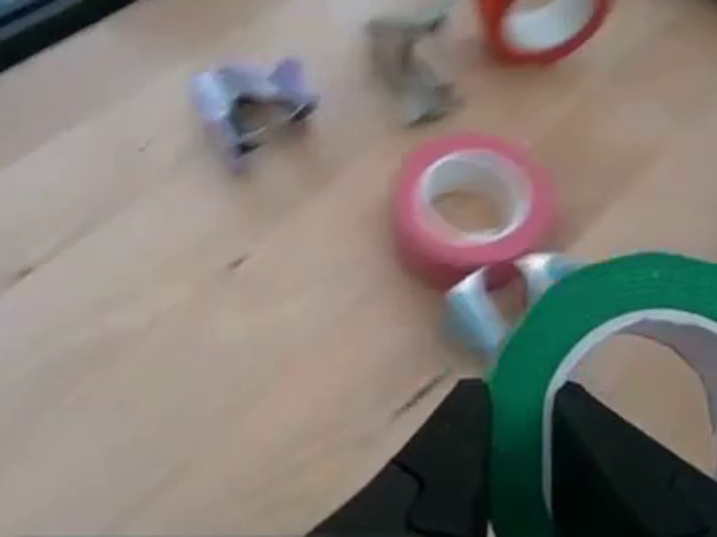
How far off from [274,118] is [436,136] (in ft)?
0.23

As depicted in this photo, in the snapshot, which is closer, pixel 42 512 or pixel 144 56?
pixel 42 512

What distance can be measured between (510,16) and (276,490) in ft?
0.74

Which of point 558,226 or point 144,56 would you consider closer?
point 558,226

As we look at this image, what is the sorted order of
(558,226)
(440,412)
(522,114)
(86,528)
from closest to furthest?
(440,412)
(86,528)
(558,226)
(522,114)

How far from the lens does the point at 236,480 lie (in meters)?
0.22

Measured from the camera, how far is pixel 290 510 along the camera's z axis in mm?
215

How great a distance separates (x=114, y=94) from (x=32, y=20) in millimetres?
55

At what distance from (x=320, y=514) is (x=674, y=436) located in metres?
0.13

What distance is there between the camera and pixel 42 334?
0.813 ft

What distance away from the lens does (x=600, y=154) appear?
0.953 ft

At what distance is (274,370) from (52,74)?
17.2cm

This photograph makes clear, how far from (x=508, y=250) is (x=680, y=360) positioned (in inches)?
3.28

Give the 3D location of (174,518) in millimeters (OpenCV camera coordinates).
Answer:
(-58, 80, 215)

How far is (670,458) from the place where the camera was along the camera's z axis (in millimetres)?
70

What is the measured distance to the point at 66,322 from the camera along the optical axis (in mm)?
250

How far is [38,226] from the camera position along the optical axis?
271 mm

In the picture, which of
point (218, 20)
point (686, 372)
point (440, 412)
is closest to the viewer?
point (440, 412)

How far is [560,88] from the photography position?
1.020 ft

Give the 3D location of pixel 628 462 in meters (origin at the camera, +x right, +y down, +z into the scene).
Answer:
(0.031, 0.022, 0.070)

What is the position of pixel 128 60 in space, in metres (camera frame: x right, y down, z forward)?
(-0.100, -0.092, 0.315)

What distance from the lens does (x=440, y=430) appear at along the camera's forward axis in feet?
0.27

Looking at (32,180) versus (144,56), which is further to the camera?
(144,56)
